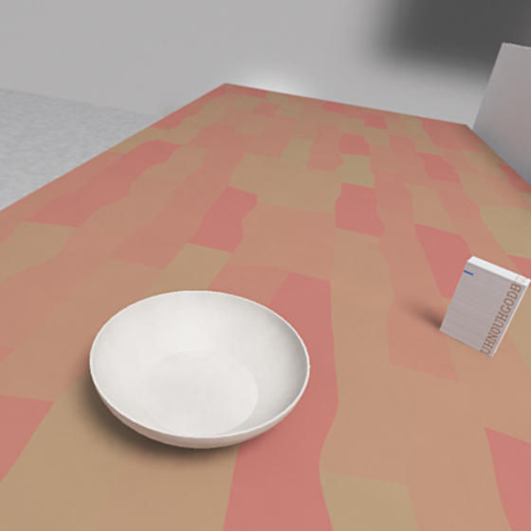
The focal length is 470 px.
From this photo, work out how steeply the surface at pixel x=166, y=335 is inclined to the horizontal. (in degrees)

39 deg

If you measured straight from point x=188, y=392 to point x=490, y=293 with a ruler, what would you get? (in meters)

0.27 m

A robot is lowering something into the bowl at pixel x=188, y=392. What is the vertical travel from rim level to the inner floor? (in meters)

0.04 m

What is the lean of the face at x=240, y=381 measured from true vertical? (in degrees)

90 deg

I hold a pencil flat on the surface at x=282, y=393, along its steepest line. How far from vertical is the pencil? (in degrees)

48 deg

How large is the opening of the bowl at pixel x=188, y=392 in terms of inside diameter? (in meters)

0.14 m

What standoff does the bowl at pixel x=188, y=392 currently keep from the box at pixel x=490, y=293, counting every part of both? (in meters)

0.17 m

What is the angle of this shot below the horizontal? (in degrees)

29 deg

